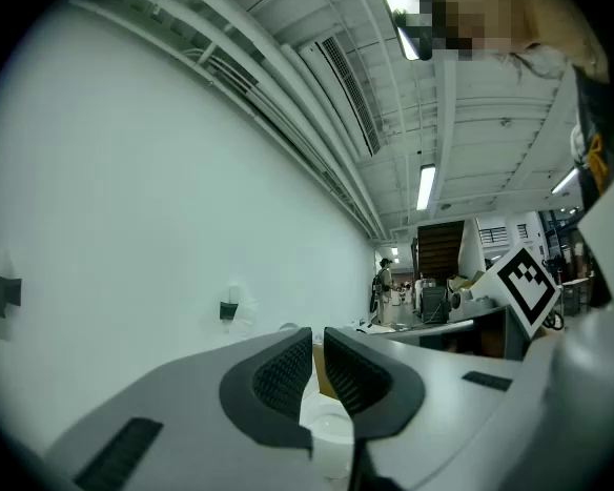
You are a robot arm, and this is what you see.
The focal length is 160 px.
<question>Let me know how far beyond point [429, 204] point [361, 229] sits along the viewing direction. Answer in cm.</question>
<answer>approx. 107 cm</answer>
<question>Can you tell me which is farther away, point [447, 218] or point [270, 241]?</question>
<answer>point [447, 218]</answer>
<question>Does point [350, 210] lie farther from the camera than point [384, 174]? Write 1 for yes and 0 for no.</question>
<answer>1</answer>
<question>What's the camera's distance to point [178, 311]? Answer in cm.</question>
<answer>approx. 62 cm</answer>
<question>Now find how far point [447, 218] is from point [384, 174]. Answer in cm.</question>
<answer>approx. 233 cm</answer>
<question>What is the direct line distance between point [361, 229] and point [178, 311]? Answer in cm.</question>
<answer>approx. 368 cm</answer>
